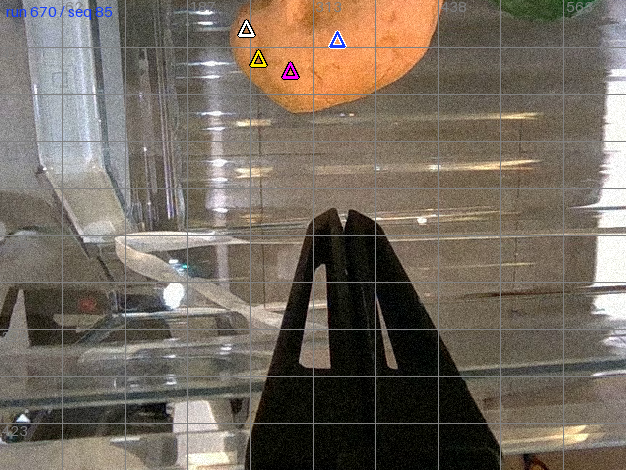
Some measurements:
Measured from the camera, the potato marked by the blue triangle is 0.179 m away.
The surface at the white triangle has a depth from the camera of 0.181 m.
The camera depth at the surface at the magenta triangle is 0.183 m.
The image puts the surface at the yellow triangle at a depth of 0.183 m.
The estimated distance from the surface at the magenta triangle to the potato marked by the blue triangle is 0.021 m.
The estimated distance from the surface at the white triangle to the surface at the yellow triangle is 0.012 m.
